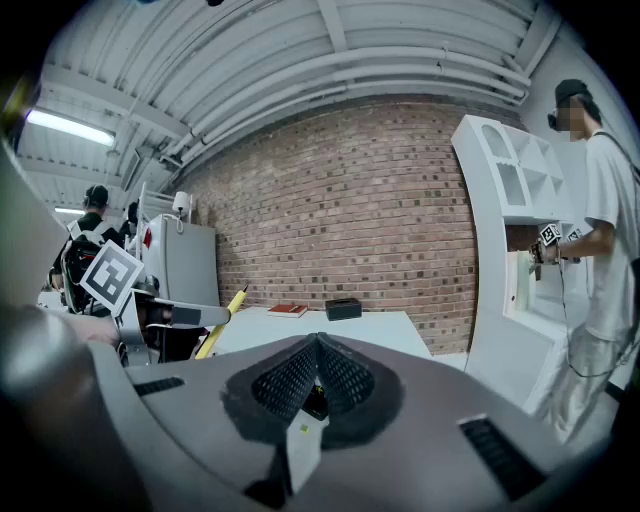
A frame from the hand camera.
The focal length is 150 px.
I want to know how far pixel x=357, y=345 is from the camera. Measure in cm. Seen from the camera, pixel x=357, y=345 lies at a depth of 9 cm.
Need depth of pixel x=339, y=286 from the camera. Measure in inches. The estimated depth of pixel x=339, y=286 from the camera is 40 in.
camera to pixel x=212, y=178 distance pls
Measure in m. The camera is separated from pixel x=212, y=178 by 1.40 m.
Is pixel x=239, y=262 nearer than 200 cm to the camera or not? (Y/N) Y
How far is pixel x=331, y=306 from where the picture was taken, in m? Looking through the camera, pixel x=331, y=306 is about 0.84 m away.
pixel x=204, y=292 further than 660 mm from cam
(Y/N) Y
